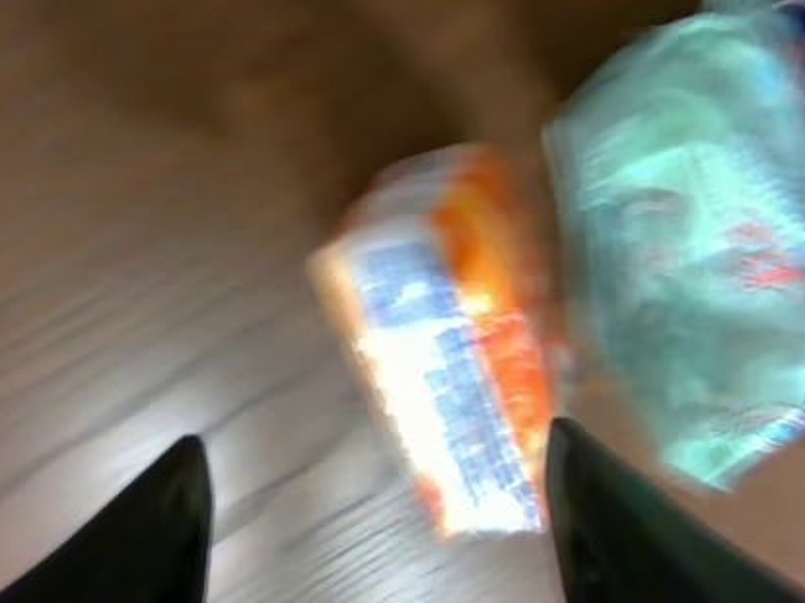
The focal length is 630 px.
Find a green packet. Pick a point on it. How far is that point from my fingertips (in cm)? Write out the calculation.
Where the fingertips would meet: at (360, 481), depth ≈ 9.5 cm
Green packet: at (693, 183), depth ≈ 12.9 cm
Forward = object depth − fingertip depth = 12.9 − 9.5 = 3.4 cm
Right of the fingertips ≈ 6.8 cm
Down from the fingertips ≈ -4.8 cm
Total distance = √(forward² + right² + down²) = √(3.4² + 6.8² + (-4.8)²) = 9.0 cm
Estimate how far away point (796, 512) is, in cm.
22.1
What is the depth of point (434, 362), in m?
0.10
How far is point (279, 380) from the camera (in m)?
0.17
